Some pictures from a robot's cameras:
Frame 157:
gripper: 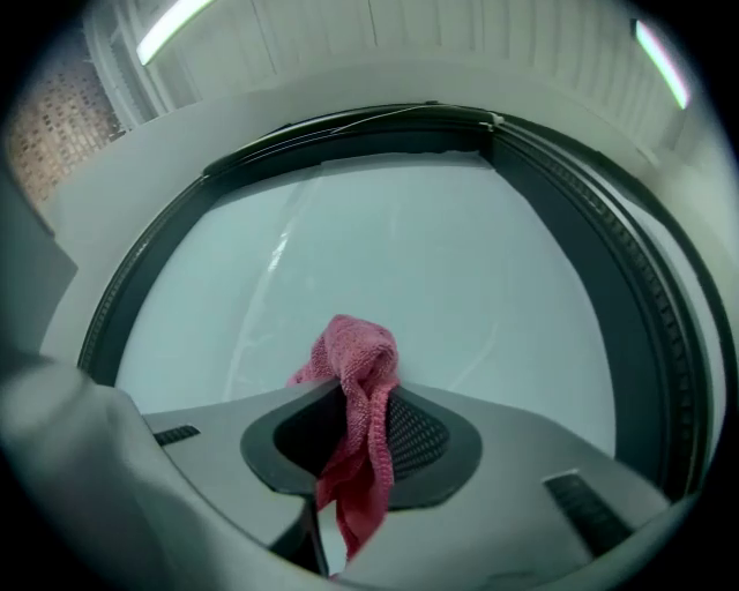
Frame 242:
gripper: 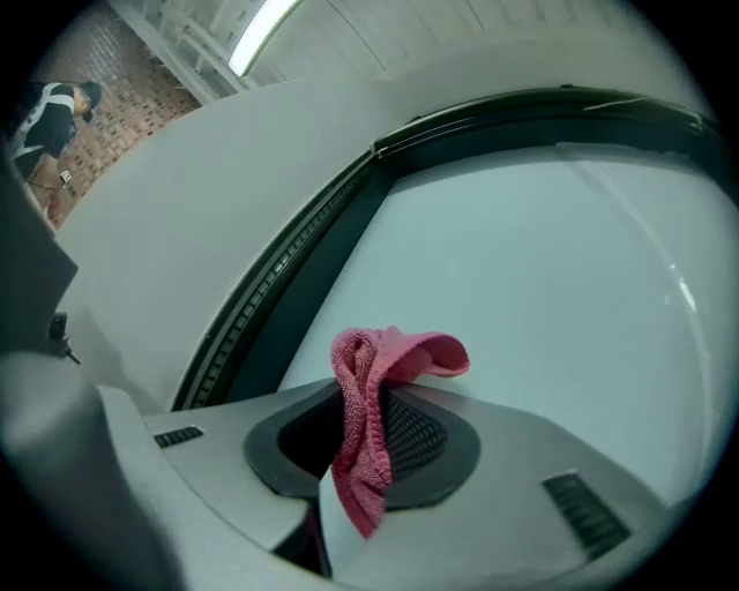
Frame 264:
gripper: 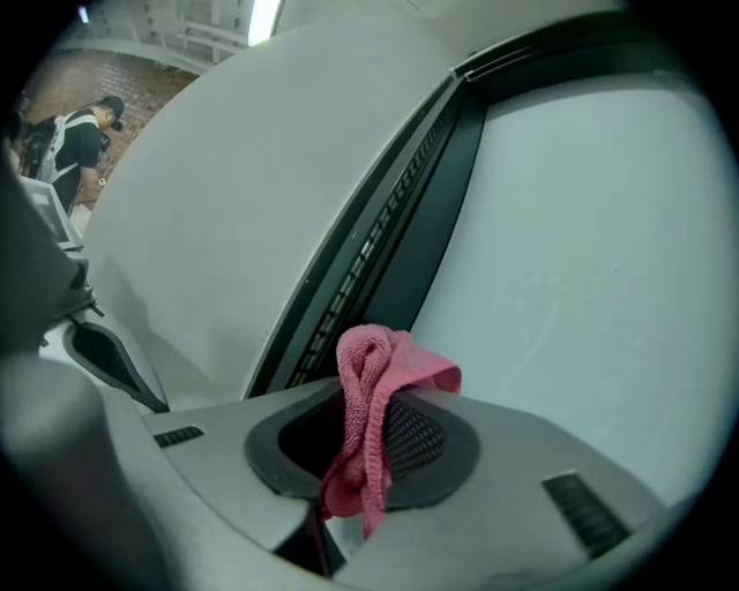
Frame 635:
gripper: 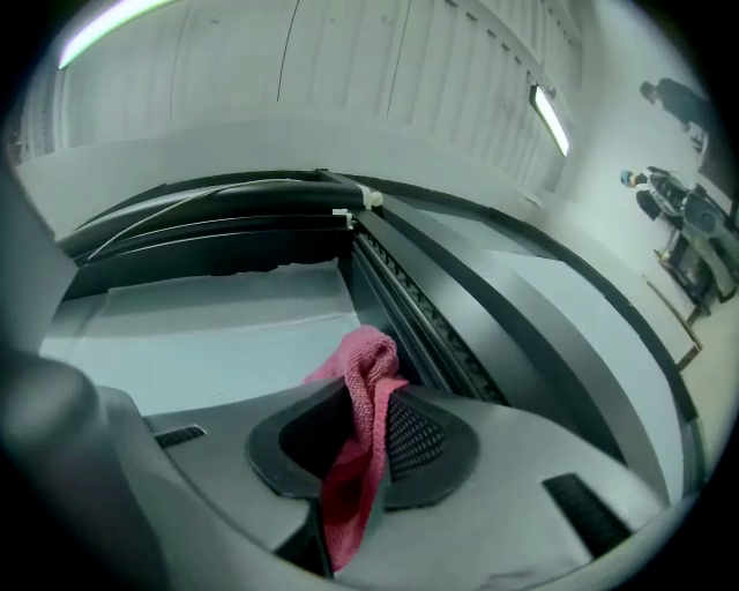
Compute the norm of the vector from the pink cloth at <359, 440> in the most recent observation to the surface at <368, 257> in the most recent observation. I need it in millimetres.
135 millimeters
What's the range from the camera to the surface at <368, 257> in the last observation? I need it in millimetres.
148 millimeters
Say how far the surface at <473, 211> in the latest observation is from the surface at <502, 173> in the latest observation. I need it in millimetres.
684 millimeters
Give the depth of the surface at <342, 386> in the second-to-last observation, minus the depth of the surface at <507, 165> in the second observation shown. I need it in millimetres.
-121 millimeters
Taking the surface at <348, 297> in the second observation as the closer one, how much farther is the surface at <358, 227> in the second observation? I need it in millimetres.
76 millimeters
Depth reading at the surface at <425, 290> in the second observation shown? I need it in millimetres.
171 millimeters
